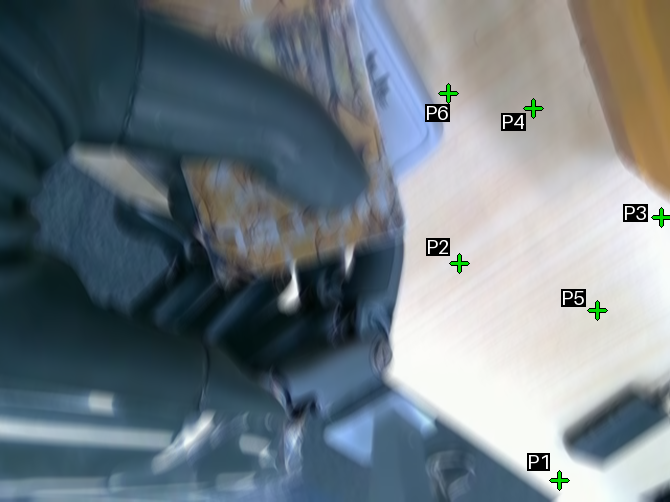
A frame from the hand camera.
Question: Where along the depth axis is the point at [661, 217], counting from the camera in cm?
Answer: roughly 22.8 cm

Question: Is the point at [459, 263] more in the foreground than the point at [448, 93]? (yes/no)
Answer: no

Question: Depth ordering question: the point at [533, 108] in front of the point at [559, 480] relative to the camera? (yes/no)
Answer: yes

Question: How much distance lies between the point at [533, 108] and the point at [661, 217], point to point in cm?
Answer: roughly 10.8 cm

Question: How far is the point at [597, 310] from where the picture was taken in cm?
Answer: roughly 26.2 cm

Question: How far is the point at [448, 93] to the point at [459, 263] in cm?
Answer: roughly 8.5 cm

